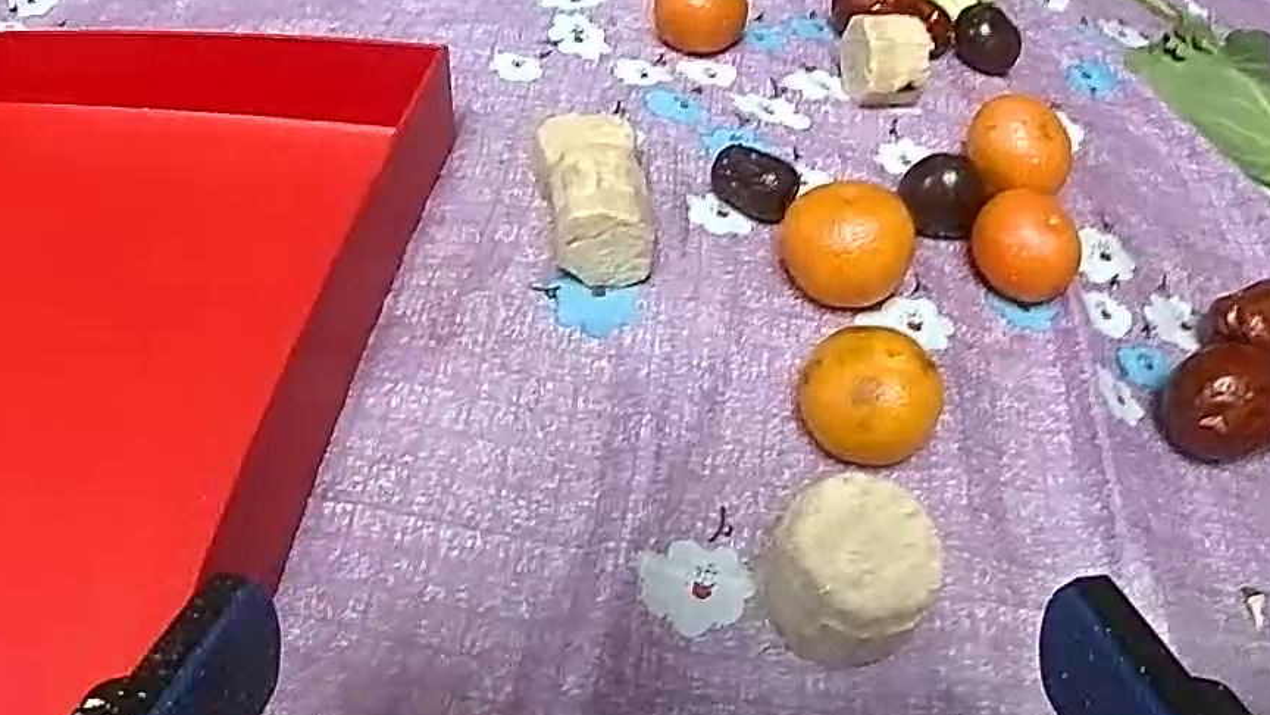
Operator: If the gripper fingers can only open to 2.8 cm, is the beige roll too wide to fit between them? Reply YES or NO.
Robot: YES
Operator: Which side of the image should the beige roll move toward to become horizontally centred?
Robot: left
